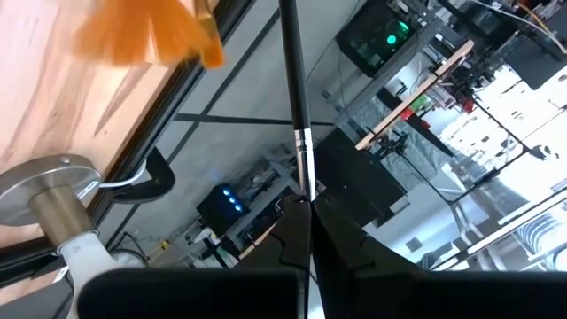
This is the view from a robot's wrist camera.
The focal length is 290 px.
does the thin paintbrush at (295,97) sit closer to the lens than pixel (517,176) does
Return JSON. -> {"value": true}
Please tell me whether pixel (112,129) or pixel (267,67) is farther from the camera. Return JSON. -> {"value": "pixel (267,67)"}
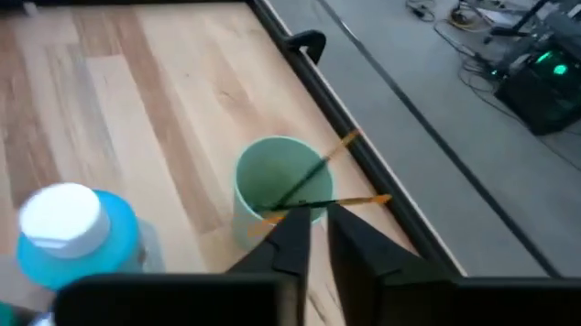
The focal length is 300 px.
does the green cup at (272,180) sit closer to the lens than pixel (553,91) does
Return JSON. -> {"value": true}
Please tell me whether pixel (411,24) or pixel (493,145) is farther from the camera. Return JSON. -> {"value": "pixel (411,24)"}
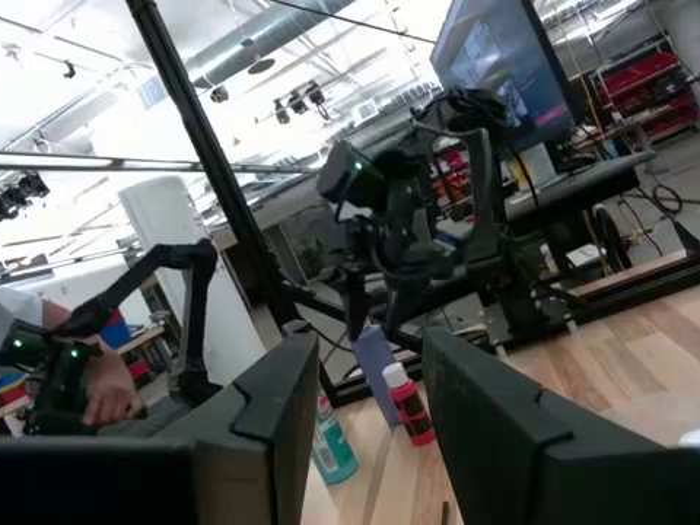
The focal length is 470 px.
does pixel (70,124) sit closer to the lens than pixel (309,101) does
Return JSON. -> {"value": true}
Please tell me whether pixel (181,153) or pixel (591,61) is farther from the camera. Return JSON. -> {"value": "pixel (591,61)"}
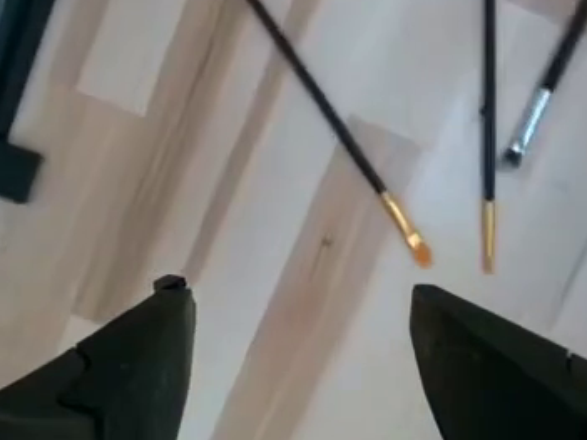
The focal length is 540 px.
does pixel (104,81) sit closer to the lens than pixel (104,367) does
Return JSON. -> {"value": false}
